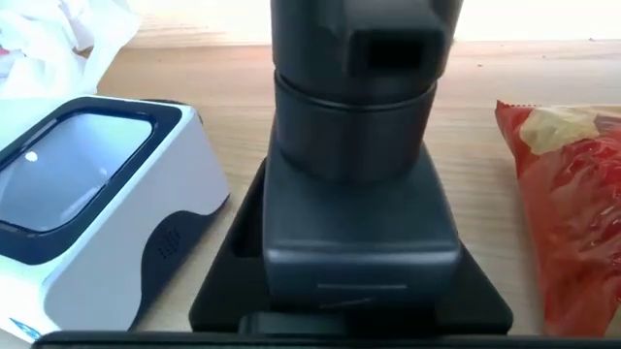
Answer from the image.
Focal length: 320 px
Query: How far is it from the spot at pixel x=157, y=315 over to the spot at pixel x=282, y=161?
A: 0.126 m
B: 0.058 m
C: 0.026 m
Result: A
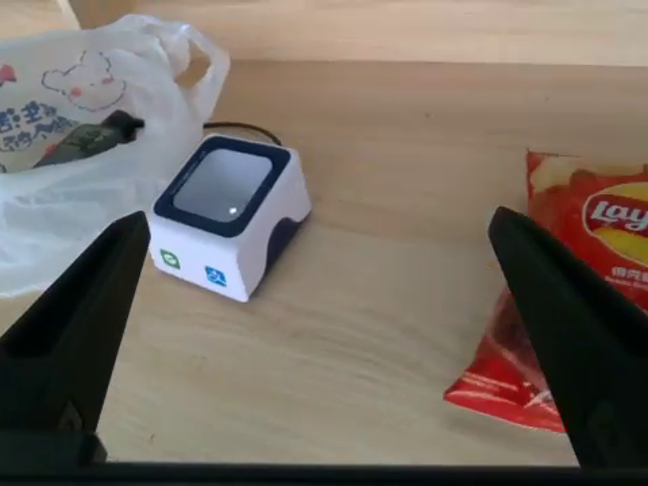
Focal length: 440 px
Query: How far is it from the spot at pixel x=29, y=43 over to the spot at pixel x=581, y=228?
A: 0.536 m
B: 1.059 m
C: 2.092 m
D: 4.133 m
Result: A
